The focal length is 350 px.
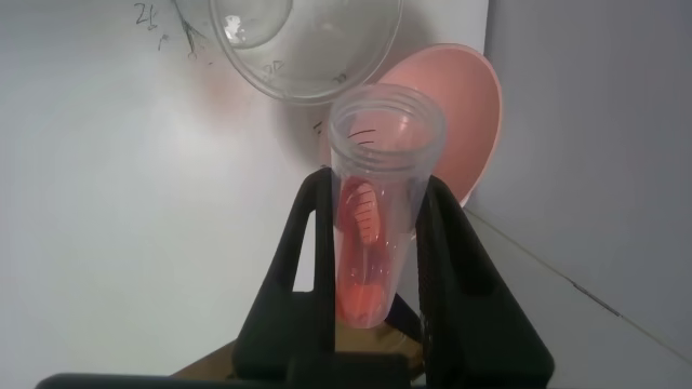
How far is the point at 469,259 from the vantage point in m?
0.088

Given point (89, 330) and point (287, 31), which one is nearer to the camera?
point (287, 31)

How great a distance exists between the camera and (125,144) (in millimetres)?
214

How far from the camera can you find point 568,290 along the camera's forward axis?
0.372 meters

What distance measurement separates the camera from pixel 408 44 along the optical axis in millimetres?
282

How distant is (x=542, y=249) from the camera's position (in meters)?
0.381

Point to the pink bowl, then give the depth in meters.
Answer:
(460, 119), 0.292 meters

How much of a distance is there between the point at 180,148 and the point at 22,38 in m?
0.091

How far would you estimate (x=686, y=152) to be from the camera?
0.231 metres

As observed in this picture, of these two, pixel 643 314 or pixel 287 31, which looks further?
pixel 643 314

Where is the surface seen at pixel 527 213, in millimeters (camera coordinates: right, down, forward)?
(199, 16, 378)

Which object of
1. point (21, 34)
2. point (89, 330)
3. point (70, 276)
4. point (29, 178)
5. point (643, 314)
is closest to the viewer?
point (21, 34)

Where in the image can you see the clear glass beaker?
(305, 44)

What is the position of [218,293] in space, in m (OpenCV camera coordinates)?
(-0.110, 0.084, 0.310)

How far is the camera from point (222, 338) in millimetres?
341

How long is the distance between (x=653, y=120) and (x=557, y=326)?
0.268 meters

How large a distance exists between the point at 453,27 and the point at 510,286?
0.323 m

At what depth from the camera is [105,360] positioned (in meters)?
0.285

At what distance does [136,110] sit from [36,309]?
0.513ft
